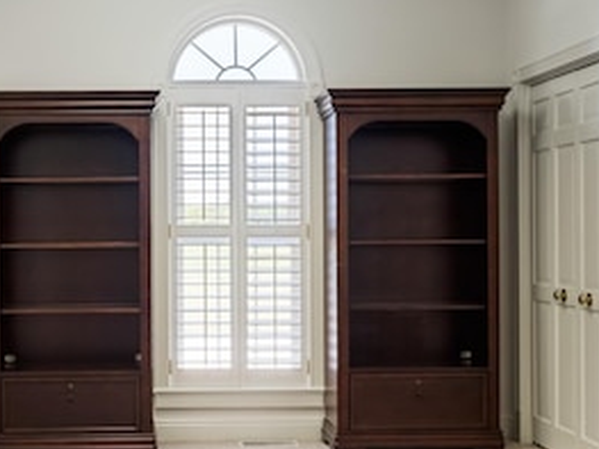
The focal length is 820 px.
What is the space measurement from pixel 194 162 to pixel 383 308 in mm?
1417

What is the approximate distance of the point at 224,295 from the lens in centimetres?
500

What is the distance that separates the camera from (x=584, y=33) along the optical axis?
451 cm

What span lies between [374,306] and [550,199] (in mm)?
1136

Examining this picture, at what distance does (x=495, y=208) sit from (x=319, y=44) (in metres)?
1.43

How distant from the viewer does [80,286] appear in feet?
15.8

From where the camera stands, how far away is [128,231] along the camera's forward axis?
4.88m

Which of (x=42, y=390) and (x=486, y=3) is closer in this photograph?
(x=42, y=390)

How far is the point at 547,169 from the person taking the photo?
4.98 m

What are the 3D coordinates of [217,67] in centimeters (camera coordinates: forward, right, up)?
(507, -52, 96)

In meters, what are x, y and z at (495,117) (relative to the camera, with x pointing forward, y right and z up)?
(4.97, 1.08, 0.60)

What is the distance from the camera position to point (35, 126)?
187 inches

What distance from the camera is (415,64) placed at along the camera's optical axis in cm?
531

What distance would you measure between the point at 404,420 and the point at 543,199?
1495 millimetres

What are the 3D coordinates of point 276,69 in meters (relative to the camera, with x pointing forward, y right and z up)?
(5.16, -0.16, 0.95)

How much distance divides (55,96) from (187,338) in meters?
1.65

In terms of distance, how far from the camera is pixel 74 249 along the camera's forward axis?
15.6 feet

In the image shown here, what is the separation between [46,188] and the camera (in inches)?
188

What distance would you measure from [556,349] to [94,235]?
271 centimetres
